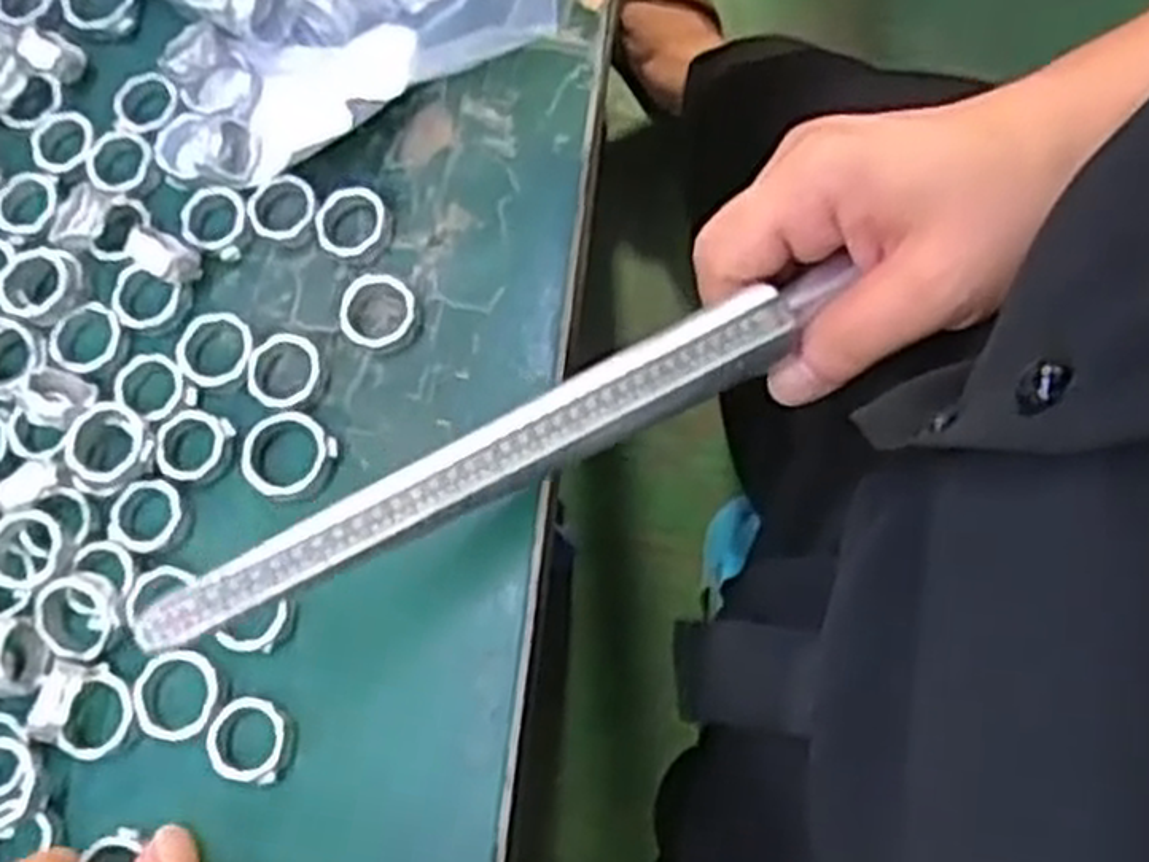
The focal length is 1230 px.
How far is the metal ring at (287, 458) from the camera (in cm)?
33.7
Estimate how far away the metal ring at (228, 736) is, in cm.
31.6
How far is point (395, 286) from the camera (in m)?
0.342
